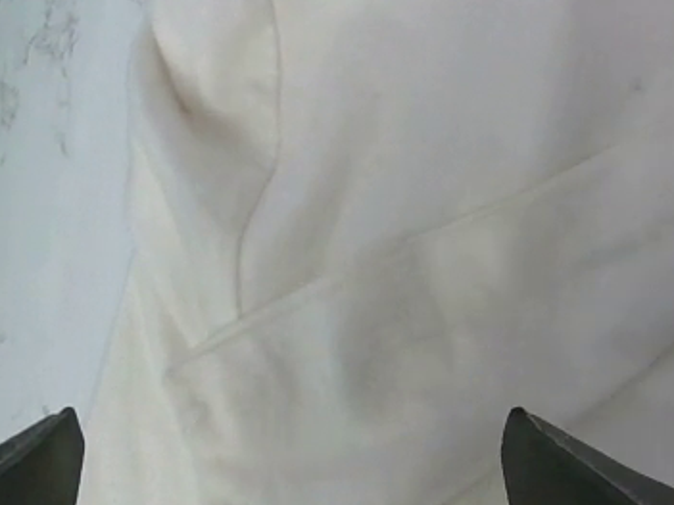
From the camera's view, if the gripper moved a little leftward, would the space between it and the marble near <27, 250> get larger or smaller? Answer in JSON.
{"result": "smaller"}
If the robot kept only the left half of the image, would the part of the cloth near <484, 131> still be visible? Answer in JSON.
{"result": "no"}
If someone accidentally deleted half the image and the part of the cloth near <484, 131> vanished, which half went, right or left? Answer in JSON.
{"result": "right"}
